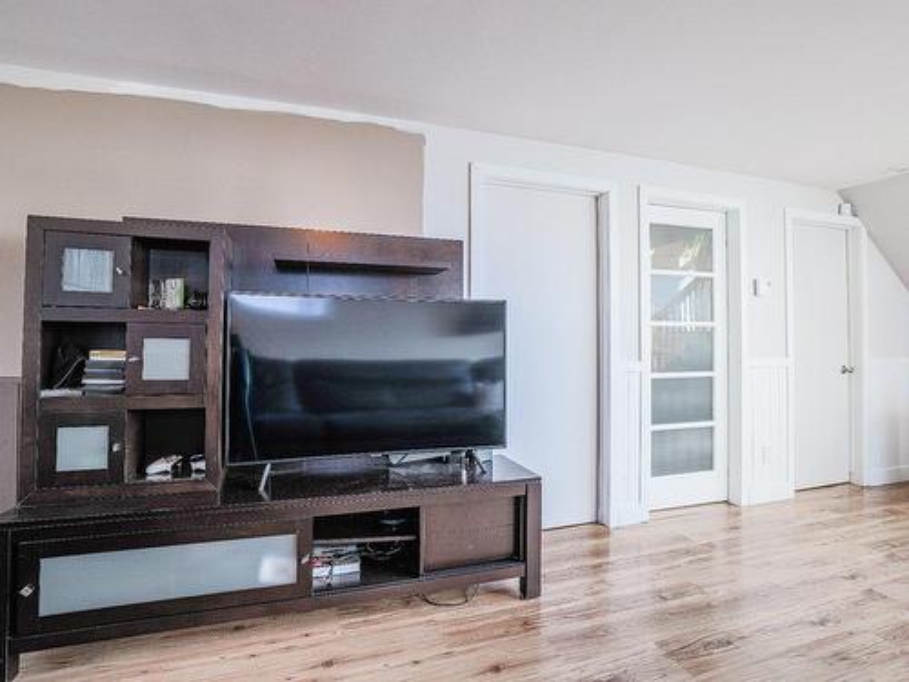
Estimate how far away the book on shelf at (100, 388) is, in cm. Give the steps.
Opposite edges: (81, 388), (125, 387)
True size ≈ 16.2 cm
Size in pixels = √((125 - 81)² + (388 - 387)²) = 44 px
Focal length ≈ 520 px
Distance = focal length × true size / size in pixels = 520 × 16.2 / 44 = 191.5 cm
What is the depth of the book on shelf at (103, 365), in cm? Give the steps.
Opposite edges: (85, 364), (126, 365)
True size ≈ 15.6 cm
Size in pixels = √((126 - 85)² + (365 - 364)²) = 41 px
Distance = focal length × true size / size in pixels = 520 × 15.6 / 41 = 197.9 cm
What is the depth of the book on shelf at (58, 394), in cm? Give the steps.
Opposite edges: (39, 394), (82, 392)
True size ≈ 15.4 cm
Size in pixels = √((82 - 39)² + (394 - 392)²) = 43 px
Distance = focal length × true size / size in pixels = 520 × 15.4 / 43 = 186.2 cm
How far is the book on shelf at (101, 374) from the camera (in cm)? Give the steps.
Opposite edges: (83, 373), (125, 374)
True size ≈ 15.8 cm
Size in pixels = √((125 - 83)² + (374 - 373)²) = 42 px
Distance = focal length × true size / size in pixels = 520 × 15.8 / 42 = 195.6 cm
